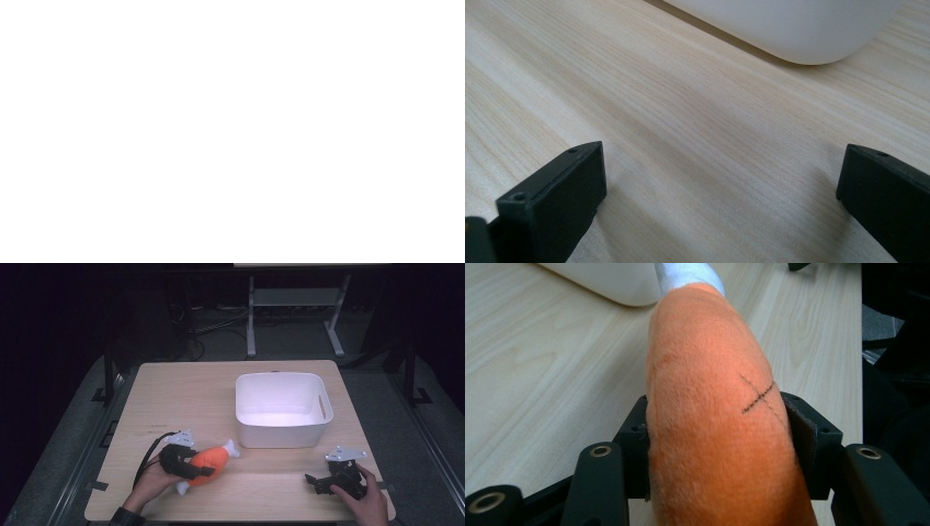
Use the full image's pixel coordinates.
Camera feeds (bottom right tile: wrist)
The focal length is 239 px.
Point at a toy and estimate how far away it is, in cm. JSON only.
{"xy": [712, 427], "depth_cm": 6.8}
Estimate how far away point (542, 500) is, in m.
0.061
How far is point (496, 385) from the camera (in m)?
0.142
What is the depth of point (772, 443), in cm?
7.0
